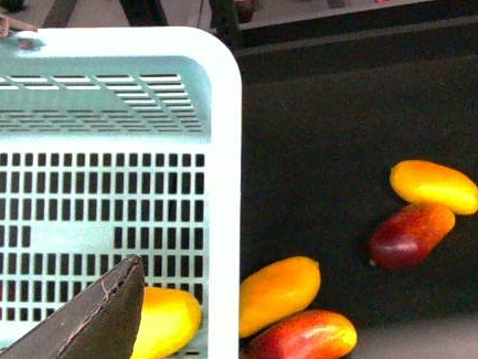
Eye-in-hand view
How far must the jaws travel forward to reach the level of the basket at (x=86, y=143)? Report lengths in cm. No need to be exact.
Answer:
~35 centimetres
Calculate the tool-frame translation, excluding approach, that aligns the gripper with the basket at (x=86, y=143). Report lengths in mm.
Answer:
left by 224 millimetres, then down by 135 millimetres
